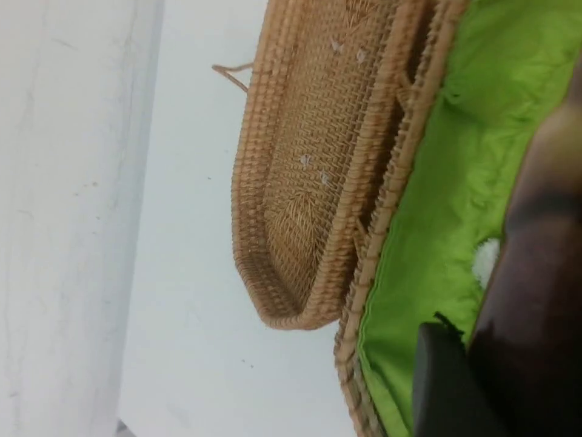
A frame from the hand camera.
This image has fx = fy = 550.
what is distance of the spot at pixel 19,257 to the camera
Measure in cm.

Depth: 57.8cm.

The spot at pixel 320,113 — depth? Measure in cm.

That's 34.3cm.

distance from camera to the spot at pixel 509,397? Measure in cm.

The depth is 8.8cm.

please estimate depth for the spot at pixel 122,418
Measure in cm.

Roughly 74.8cm.

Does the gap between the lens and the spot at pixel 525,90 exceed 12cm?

Yep

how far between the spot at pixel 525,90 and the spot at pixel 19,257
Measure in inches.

Roughly 20.4in in a straight line.

